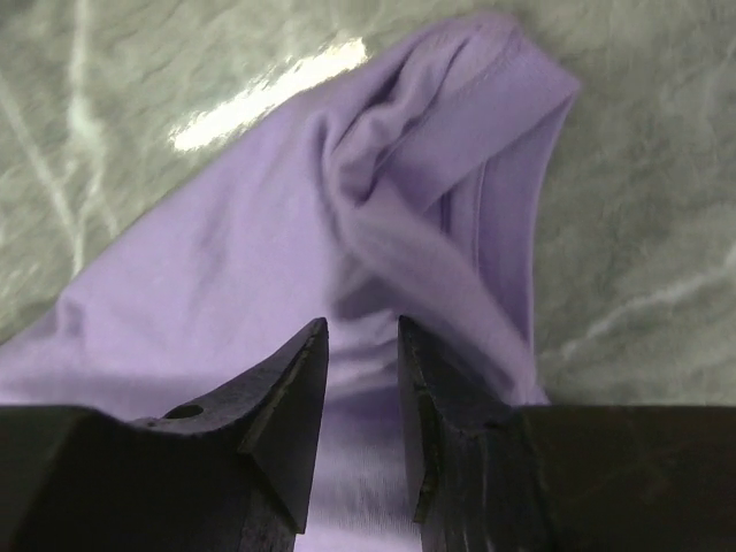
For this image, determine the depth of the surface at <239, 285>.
About 160 millimeters.
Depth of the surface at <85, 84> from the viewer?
About 141 millimeters.
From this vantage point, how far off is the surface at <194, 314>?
About 172 millimeters.
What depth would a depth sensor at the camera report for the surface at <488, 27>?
About 103 millimeters.
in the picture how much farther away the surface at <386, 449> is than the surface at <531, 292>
About 47 millimeters.
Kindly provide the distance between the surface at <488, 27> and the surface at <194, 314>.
About 138 millimeters.
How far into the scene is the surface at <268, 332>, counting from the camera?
About 170 millimeters.
